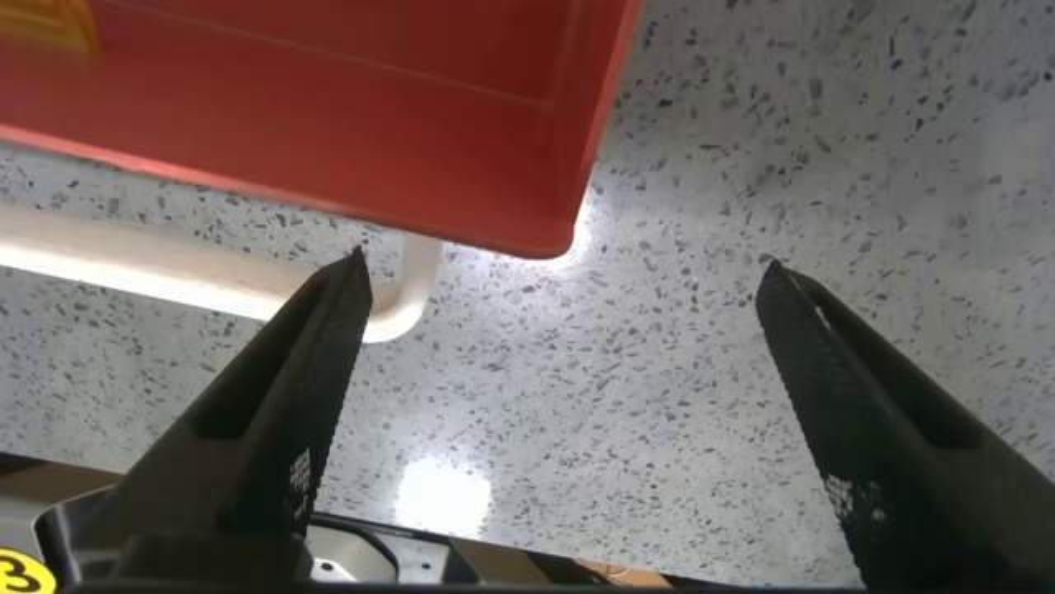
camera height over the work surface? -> approx. 139mm
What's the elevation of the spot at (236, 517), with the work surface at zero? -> approx. 101mm
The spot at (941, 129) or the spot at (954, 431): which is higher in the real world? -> the spot at (954, 431)
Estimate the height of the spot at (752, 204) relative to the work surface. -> approx. 0mm
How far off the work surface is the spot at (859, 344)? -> approx. 63mm
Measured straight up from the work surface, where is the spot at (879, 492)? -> approx. 85mm
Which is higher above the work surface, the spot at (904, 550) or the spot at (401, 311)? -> the spot at (904, 550)
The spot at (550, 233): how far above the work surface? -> approx. 64mm
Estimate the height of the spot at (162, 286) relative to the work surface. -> approx. 37mm
